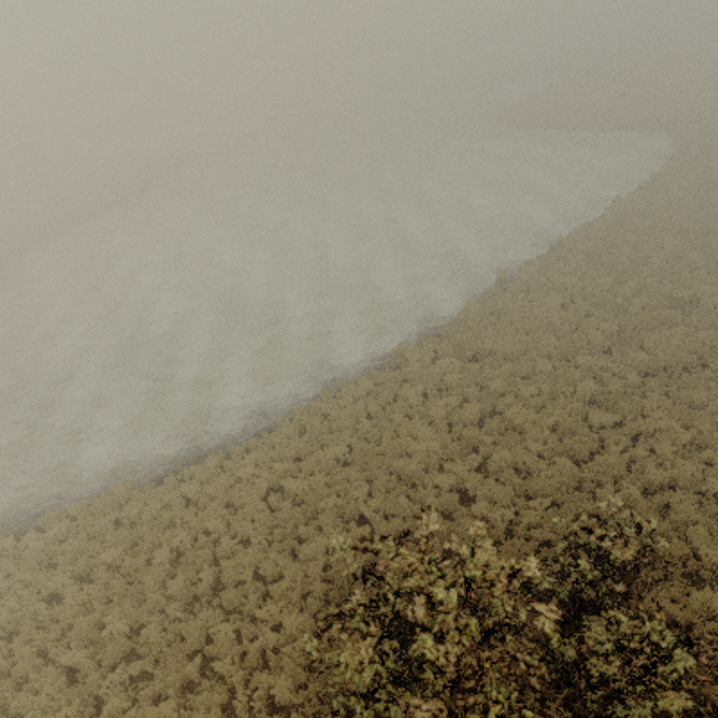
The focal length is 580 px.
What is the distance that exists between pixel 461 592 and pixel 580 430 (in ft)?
33.9

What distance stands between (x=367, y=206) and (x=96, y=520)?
1207 inches

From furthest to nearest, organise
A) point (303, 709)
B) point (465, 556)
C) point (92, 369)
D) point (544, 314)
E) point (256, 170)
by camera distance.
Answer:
1. point (256, 170)
2. point (92, 369)
3. point (544, 314)
4. point (303, 709)
5. point (465, 556)

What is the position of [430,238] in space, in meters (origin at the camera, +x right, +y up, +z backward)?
(3.98, 6.71, -33.34)

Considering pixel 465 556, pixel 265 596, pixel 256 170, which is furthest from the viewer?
pixel 256 170

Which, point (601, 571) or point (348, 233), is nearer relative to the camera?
point (601, 571)

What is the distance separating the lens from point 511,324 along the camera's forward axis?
22.3 meters

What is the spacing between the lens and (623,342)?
19804 millimetres

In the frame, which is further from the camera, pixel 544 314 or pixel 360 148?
pixel 360 148

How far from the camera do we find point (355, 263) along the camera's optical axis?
3170 centimetres

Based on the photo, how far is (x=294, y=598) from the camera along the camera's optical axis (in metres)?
12.7

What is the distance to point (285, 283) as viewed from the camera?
3063 centimetres

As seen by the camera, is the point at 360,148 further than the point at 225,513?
Yes

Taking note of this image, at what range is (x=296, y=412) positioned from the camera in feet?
62.6

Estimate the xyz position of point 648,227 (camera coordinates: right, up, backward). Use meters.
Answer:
(13.79, 6.19, -28.79)

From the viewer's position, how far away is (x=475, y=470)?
16008 mm

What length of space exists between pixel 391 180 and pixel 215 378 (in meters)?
28.1
